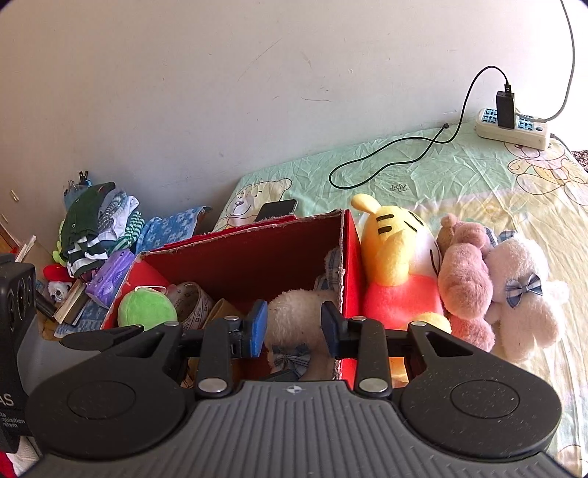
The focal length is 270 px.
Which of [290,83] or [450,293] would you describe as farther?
[290,83]

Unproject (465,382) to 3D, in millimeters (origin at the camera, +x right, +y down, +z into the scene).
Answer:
(41, 35, 50)

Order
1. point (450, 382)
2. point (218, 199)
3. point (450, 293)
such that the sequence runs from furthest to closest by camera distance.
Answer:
point (218, 199) > point (450, 293) > point (450, 382)

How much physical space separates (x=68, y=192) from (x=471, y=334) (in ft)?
4.036

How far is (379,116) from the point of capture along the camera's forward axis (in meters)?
0.536

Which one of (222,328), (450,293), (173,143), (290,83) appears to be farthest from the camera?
(173,143)

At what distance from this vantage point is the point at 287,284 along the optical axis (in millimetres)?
324

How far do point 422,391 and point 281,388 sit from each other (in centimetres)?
3.2

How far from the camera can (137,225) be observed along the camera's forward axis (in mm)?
718

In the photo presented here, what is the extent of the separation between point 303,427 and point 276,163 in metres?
0.662

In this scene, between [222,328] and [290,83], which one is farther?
[290,83]

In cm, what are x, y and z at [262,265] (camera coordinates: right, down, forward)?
(-3.7, 3.1, 30.7)

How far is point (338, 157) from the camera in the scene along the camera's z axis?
57.3 cm

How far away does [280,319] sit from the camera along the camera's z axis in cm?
19.8

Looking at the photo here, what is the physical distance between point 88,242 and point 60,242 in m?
0.164

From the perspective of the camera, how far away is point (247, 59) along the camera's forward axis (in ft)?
1.583

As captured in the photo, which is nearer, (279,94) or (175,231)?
(279,94)

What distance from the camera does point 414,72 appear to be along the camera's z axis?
1.474ft

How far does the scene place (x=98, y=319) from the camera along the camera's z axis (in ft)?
1.729

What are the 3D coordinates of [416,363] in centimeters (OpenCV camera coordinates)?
(3.6, 3.7, 7.0)

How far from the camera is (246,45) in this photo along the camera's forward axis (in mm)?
459

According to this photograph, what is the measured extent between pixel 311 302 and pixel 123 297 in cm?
22.5

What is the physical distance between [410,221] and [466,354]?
0.179m
